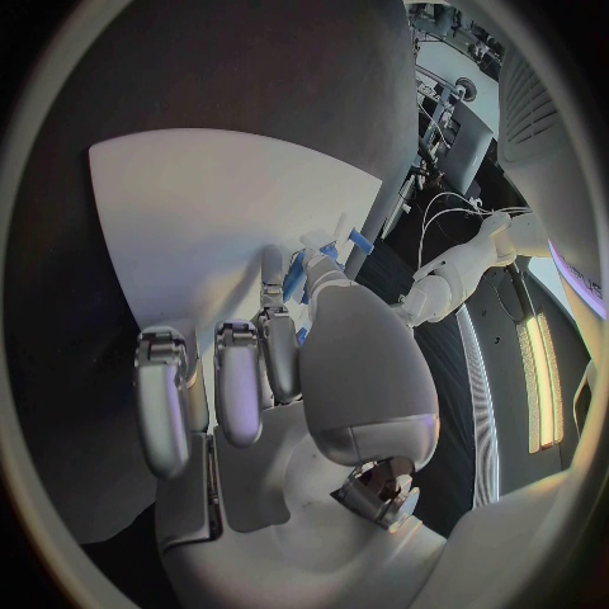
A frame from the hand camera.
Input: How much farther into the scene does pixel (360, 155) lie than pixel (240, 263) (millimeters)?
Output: Estimated 53 mm.
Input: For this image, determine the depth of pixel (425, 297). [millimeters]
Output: Depth: 330 mm.
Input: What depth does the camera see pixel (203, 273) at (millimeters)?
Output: It's 87 mm away.
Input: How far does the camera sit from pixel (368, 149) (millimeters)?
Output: 168 mm from the camera.
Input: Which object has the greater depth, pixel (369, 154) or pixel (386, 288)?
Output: That would be pixel (386, 288).
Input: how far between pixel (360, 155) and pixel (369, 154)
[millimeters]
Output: About 31 mm apart.
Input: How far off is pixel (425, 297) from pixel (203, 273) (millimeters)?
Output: About 421 mm apart.
